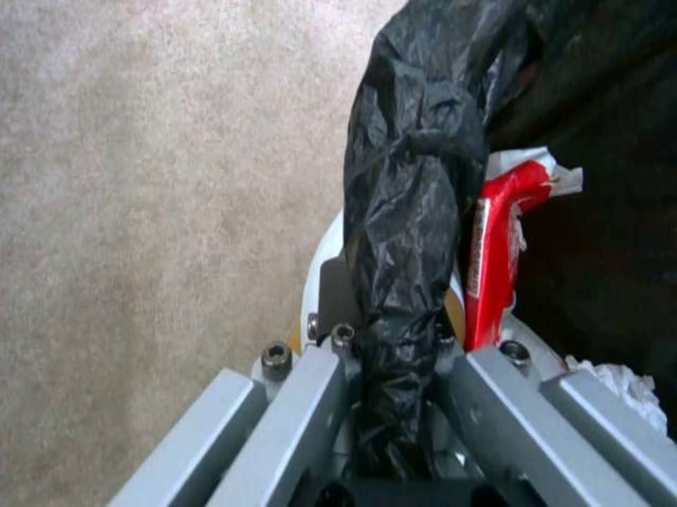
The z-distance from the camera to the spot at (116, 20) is 524 millimetres.
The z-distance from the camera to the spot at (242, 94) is 537 millimetres.
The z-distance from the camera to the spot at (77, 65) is 494 millimetres.
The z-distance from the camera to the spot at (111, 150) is 474 millimetres.
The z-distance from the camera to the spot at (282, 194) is 513 millimetres.
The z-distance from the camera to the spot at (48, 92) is 475 millimetres.
